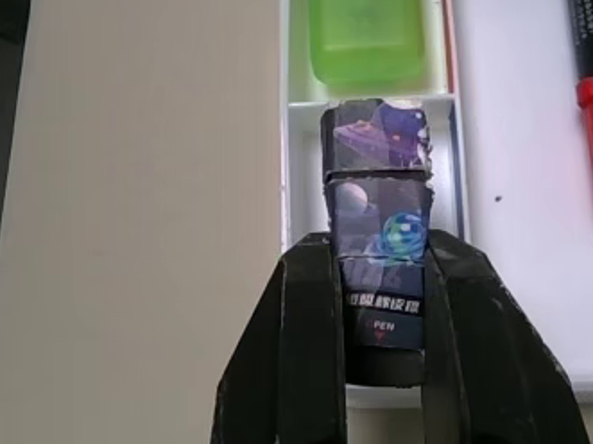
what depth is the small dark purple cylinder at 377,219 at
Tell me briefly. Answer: Around 119 millimeters.
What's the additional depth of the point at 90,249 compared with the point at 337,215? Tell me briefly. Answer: About 53 millimeters further away.
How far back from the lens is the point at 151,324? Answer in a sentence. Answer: The depth is 166 millimeters.
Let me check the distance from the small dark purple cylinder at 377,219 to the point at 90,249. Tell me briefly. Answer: approx 83 millimeters
